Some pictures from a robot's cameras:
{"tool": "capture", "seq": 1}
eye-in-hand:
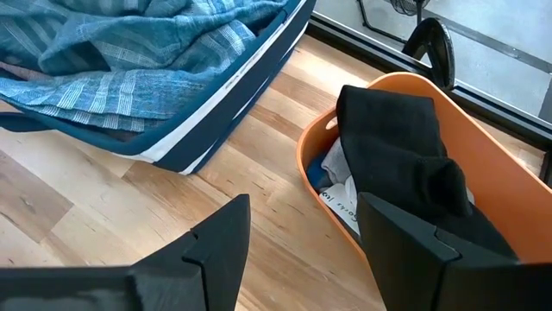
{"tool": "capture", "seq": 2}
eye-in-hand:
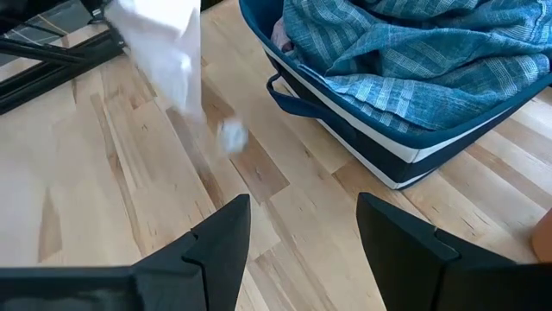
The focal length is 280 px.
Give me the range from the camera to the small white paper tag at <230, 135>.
38.8 cm
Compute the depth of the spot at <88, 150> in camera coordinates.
42.4 cm
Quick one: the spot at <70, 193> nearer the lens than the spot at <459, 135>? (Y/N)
N
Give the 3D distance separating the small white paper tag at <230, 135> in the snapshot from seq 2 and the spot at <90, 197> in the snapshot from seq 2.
20.8 cm
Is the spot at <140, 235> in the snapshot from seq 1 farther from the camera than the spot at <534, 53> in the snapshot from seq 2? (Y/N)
Y
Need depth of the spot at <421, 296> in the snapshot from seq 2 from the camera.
6.6 cm
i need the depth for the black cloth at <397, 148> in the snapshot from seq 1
21.8 cm
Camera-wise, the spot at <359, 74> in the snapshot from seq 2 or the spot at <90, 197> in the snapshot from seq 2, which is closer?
the spot at <359, 74> in the snapshot from seq 2
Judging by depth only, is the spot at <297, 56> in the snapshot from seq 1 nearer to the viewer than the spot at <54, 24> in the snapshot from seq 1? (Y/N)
N
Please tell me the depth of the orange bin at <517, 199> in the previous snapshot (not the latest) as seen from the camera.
23.2 cm
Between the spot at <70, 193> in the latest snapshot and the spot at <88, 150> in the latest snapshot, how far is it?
7.2 cm
